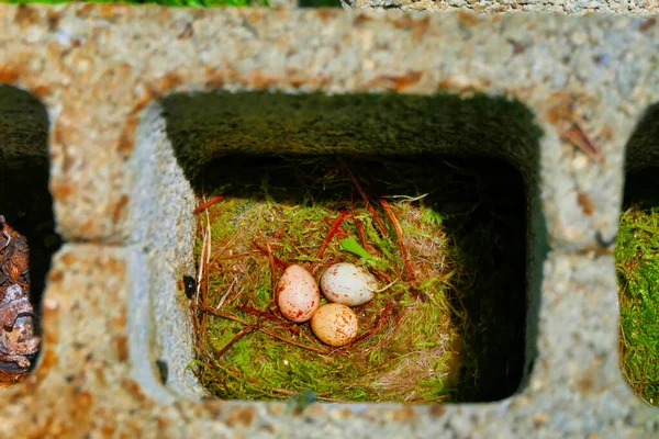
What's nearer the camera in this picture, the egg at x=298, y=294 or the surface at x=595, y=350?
the surface at x=595, y=350
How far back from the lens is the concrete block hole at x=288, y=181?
34 cm
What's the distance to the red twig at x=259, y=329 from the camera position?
34 cm
